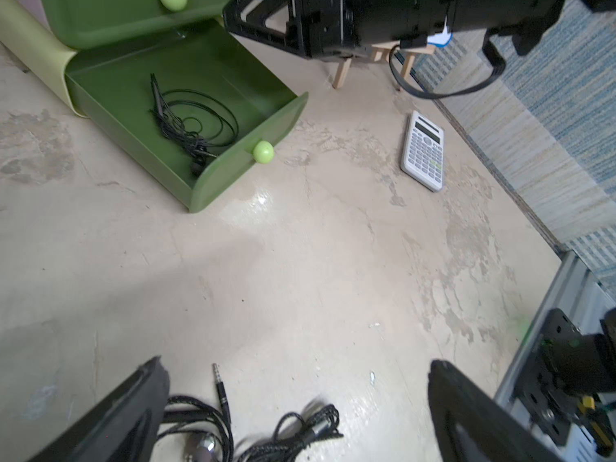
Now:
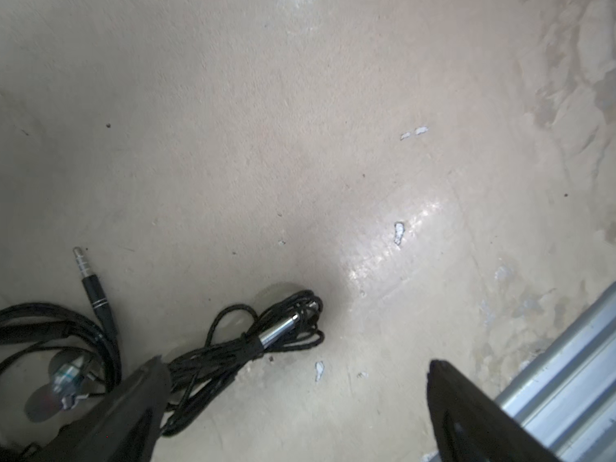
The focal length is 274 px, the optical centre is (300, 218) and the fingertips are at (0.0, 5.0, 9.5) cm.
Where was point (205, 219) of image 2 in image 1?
[280, 356]
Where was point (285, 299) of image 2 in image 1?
[320, 410]
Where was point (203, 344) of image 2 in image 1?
[272, 439]
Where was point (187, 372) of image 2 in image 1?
[264, 456]
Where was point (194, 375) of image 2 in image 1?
[269, 460]
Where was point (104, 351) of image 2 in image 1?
[223, 433]
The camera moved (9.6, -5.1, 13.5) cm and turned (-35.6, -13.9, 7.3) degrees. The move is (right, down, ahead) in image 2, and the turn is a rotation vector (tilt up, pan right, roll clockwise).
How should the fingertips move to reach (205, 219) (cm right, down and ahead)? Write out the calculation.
Match in image 1: (280, 356)
Lens distortion: small
With the camera's turn undone = (280, 356) rotated by (35.6, 13.9, -7.3) degrees = (353, 173)
Parallax in x = 353 - 205 = 148 px
Pixels from centre = 353 - 300 = 53 px
Depth = (focal length · move right - pixels from centre · move ahead) / parallax = (274 · 9.6 - 53 · 13.5) / 148 = (2630.4 - 715.5) / 148 = 1914.9 / 148 = 12.9 cm
Right of the camera = (x - centre x) · depth / focal length = (205 - 300) · 12.9 / 274 = -4.5 cm
Down from the camera = (y - centre y) · depth / focal length = (219 - 218) · 12.9 / 274 = 0.0 cm
Offset = (right, down, depth) - fingertips = (-4.5, 0.0, 12.9) - (0.0, 5.0, 9.5) = (-4.5, -5.0, 3.4) cm
If I closed now, would that point be between the fingertips? no
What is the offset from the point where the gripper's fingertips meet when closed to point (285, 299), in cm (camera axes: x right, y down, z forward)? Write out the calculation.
Match in image 1: (320, 410)
Lens distortion: small
With the camera's turn undone = (320, 410) rotated by (35.6, 13.9, -7.3) degrees = (392, 211)
Parallax in x = 392 - 285 = 107 px
Pixels from centre = 392 - 300 = 92 px
Depth = (focal length · move right - pixels from centre · move ahead) / parallax = (274 · 9.6 - 92 · 13.5) / 107 = (2630.4 - 1242) / 107 = 1388.4 / 107 = 13.0 cm
Right of the camera ≈ -0.7 cm
Down from the camera ≈ 3.6 cm
Offset = (right, down, depth) - fingertips = (-0.7, 3.6, 13.0) - (0.0, 5.0, 9.5) = (-0.7, -1.4, 3.5) cm
If I closed now, would that point be between the fingertips? no
